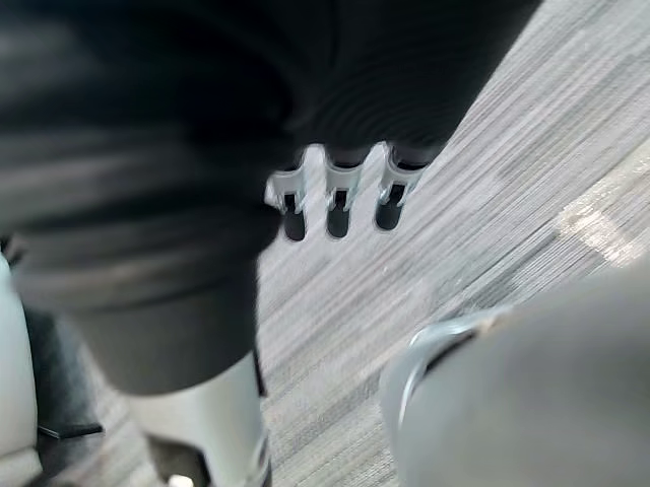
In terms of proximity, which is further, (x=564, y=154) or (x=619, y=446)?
(x=564, y=154)

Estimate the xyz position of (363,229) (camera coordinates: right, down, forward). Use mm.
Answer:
(95, -53, 609)

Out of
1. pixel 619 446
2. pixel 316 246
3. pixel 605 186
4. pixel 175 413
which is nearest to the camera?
pixel 175 413

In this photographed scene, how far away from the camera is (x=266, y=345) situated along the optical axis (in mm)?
664

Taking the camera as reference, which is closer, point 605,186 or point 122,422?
point 605,186

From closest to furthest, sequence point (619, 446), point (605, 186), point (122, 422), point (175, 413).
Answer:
1. point (175, 413)
2. point (619, 446)
3. point (605, 186)
4. point (122, 422)

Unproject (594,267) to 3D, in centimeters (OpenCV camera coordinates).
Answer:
(41.6, 1.6, 45.3)

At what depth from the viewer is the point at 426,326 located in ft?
1.760

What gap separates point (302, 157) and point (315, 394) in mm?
572

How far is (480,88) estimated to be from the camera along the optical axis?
0.072 meters

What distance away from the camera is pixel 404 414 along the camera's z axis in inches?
7.55

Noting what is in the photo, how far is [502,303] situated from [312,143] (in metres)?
0.534

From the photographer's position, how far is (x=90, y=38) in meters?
0.031

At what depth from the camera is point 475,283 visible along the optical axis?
514mm

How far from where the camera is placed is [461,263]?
20.76 inches

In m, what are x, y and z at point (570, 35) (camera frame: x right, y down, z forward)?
(0.432, -0.375, 0.506)

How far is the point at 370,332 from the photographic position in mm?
575

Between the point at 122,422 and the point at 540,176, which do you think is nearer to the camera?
the point at 540,176

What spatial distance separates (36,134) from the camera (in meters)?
0.038

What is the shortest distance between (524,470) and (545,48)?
0.672 m

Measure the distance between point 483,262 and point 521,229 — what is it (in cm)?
7.6

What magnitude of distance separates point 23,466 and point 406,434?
92.5cm

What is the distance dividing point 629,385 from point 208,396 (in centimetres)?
16.6
